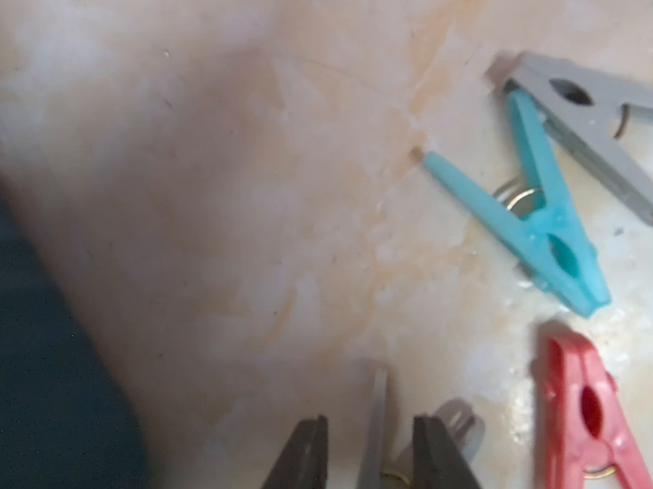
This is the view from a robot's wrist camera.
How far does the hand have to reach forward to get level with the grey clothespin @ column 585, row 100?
5.0 centimeters.
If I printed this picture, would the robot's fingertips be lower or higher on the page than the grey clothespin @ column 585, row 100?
Lower.
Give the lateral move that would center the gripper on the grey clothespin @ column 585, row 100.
Right: 6.1 centimeters.
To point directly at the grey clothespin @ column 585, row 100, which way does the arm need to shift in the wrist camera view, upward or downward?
Up.
